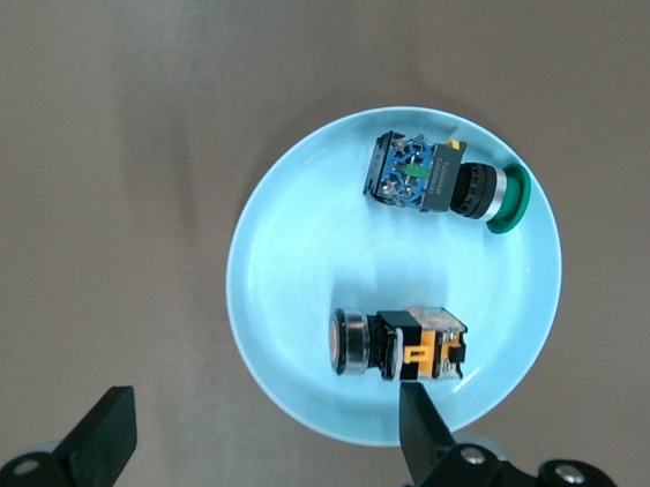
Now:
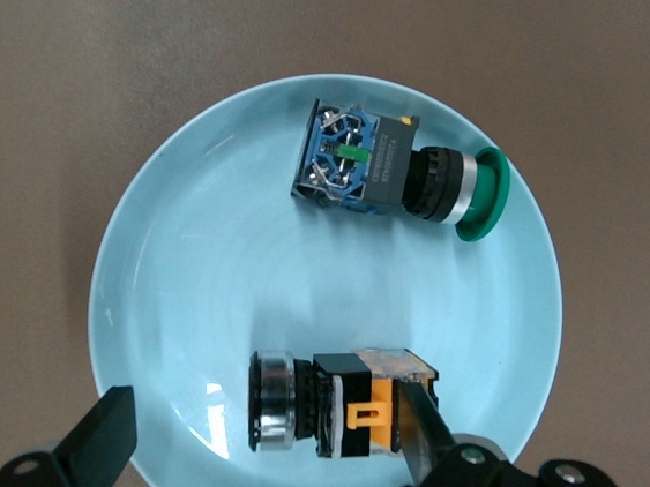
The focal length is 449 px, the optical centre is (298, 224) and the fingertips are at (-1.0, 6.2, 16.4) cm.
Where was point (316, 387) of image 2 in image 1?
[383, 335]
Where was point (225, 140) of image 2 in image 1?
[316, 154]
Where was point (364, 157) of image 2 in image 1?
[424, 175]
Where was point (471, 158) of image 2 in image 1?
[502, 172]
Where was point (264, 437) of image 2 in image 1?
[348, 367]
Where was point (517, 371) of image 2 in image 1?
[523, 325]
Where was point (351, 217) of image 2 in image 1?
[408, 212]
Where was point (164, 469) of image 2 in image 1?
[274, 385]
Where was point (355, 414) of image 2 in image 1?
[409, 354]
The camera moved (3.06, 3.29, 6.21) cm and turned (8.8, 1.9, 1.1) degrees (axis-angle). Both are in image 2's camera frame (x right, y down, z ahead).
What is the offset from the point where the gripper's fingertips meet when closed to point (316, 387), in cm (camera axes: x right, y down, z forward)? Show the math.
Same point in image 1: (383, 335)
Lens distortion: small
Corrected for the turn = (383, 335) rotated by (-8.8, -1.9, -1.1) degrees = (375, 409)
Disparity in x = 375 − 316 = 59 px
Pixels from centre = 375 − 298 = 77 px
Depth = (focal length × move right − pixels from centre × move ahead) ÷ disparity = (449 × 3.06 − 77 × 6.21) ÷ 59 = (1373.94 − 478.17) ÷ 59 = 895.77 ÷ 59 = 15.2 cm
Right of the camera = (x − centre x) × depth ÷ focal length = (316 − 298) × 15.2 ÷ 449 = 0.6 cm
Down from the camera = (y − centre y) × depth ÷ focal length = (387 − 224) × 15.2 ÷ 449 = 5.5 cm
From the fingertips = (right, down, depth) − fingertips = (0.6, 5.5, 15.2) − (-1.0, 6.2, 16.4) = (1.6, -0.7, -1.2) cm
Is that point where the fingertips would close? yes
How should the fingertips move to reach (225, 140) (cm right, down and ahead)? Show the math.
Same point in image 1: (316, 154)
Lens distortion: small
Corrected for the turn = (316, 154) rotated by (-8.8, -1.9, -1.1) degrees = (300, 223)
Disparity in y = 223 − 140 = 83 px
Pixels from centre = 223 − 224 = -1 px
Depth = (focal length × move down − pixels from centre × move ahead) ÷ disparity = (449 × 3.29 − (-1) × 6.21) ÷ 83 = (1477.21 − (-6.21)) ÷ 83 = 1483.42 ÷ 83 = 17.9 cm
Right of the camera = (x − centre x) × depth ÷ focal length = (225 − 298) × 17.9 ÷ 449 = -2.9 cm
Down from the camera = (y − centre y) × depth ÷ focal length = (140 − 224) × 17.9 ÷ 449 = -3.3 cm
From the fingertips = (right, down, depth) − fingertips = (-2.9, -3.3, 17.9) − (-1.0, 6.2, 16.4) = (-1.9, -9.5, 1.5) cm
Is that point where the fingertips would close? no
